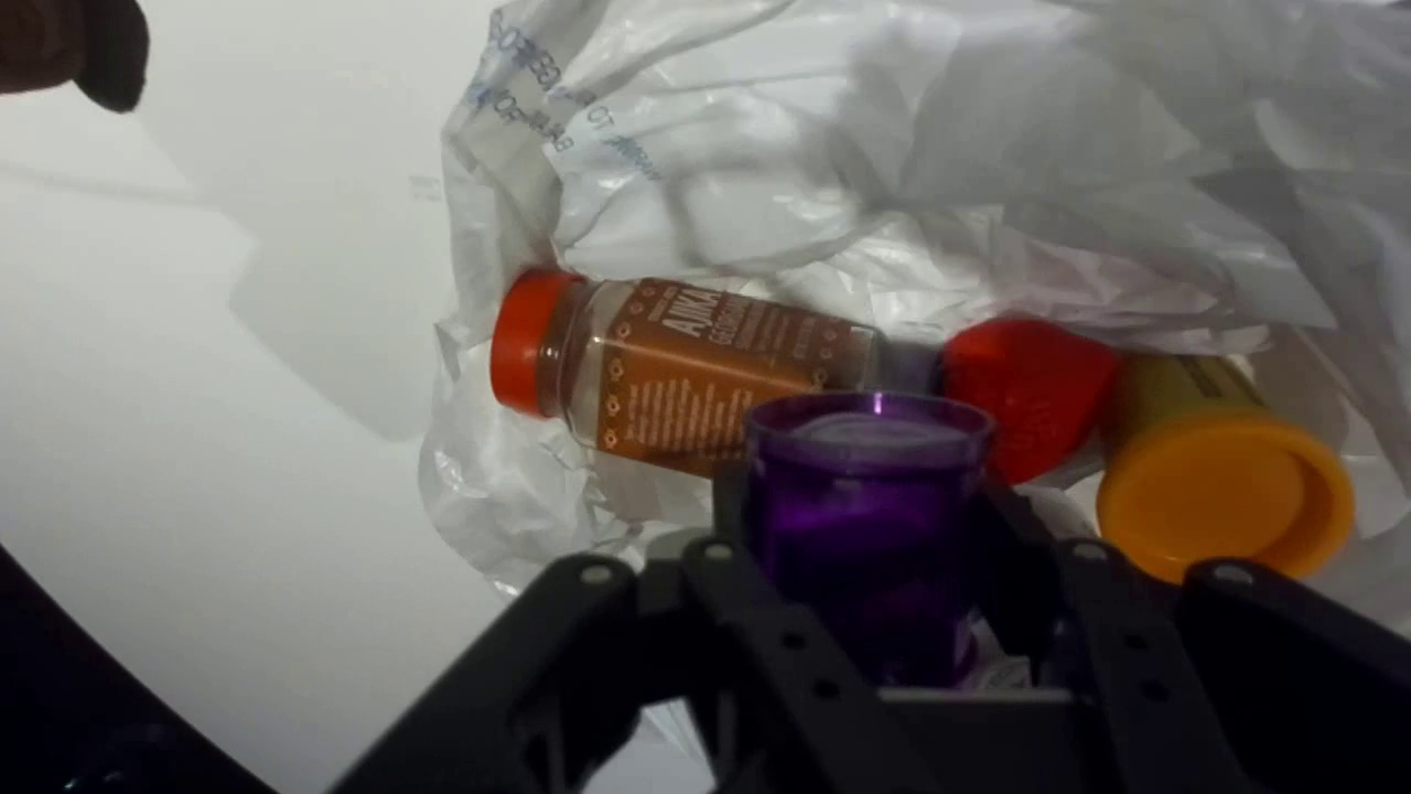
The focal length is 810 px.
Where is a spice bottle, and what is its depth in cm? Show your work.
Location: (644, 360)
Edge pixels: (661, 464), (700, 287)
Span in the image = √((700 - 661)² + (464 - 287)²) = 181 px
Actual span ≈ 5.2 cm
Depth = focal length × actual span / span in the image = 810 × 5.2 / 181 = 23.3 cm
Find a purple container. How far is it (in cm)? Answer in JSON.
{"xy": [864, 459], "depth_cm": 15.1}
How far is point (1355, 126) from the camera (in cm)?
13.1
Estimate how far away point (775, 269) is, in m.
0.228
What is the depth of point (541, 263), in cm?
23.7
